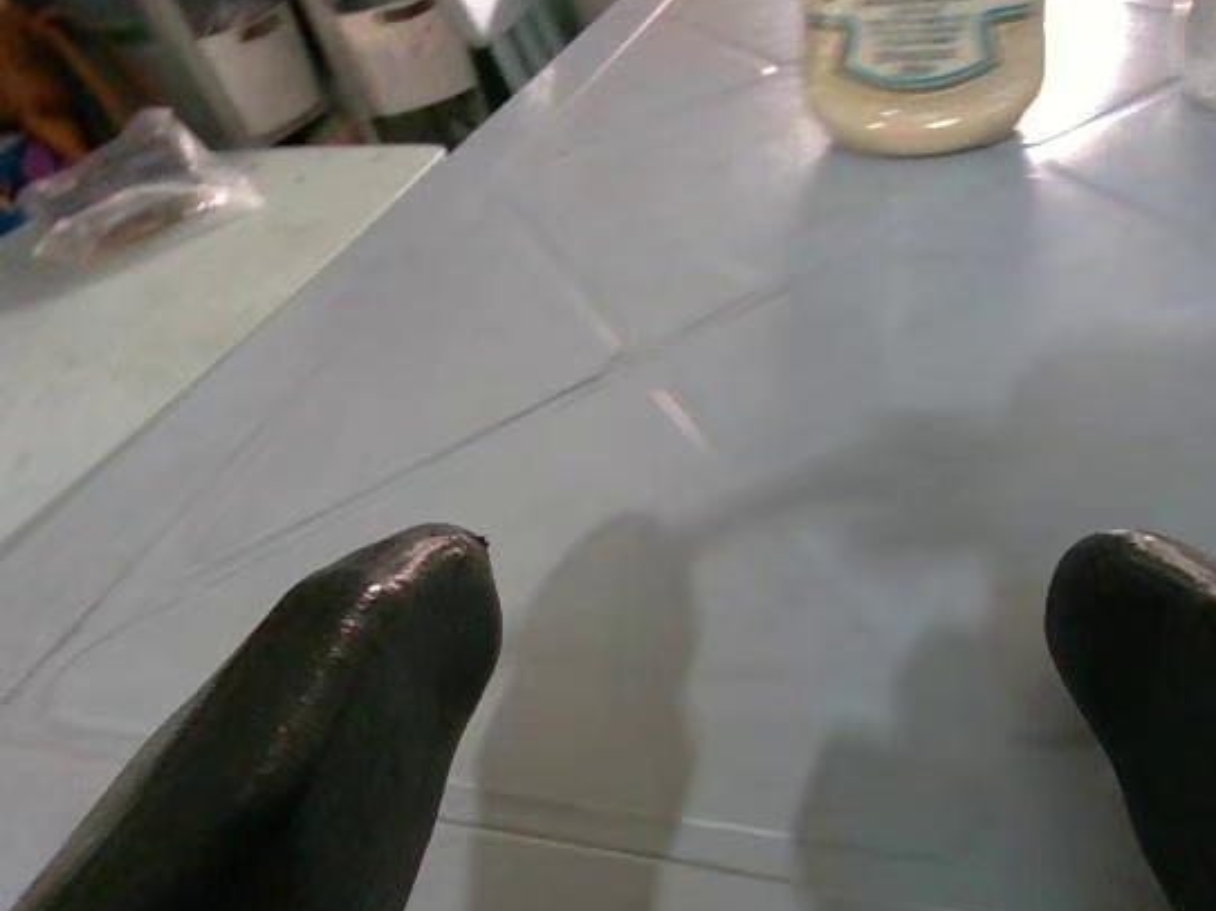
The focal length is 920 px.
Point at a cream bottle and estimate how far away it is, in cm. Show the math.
Position in the image: (925, 75)
Endpoints: (804, 71), (1042, 71)
Size in the image = 1042 - 804 = 238 px
Physical size ~ 5.6 cm
Distance from the camera = focal length * physical size / size in the image = 920 * 5.6 / 238 = 21.6 cm
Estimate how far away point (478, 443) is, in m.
0.167
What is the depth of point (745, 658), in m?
0.123
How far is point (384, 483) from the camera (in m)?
0.162
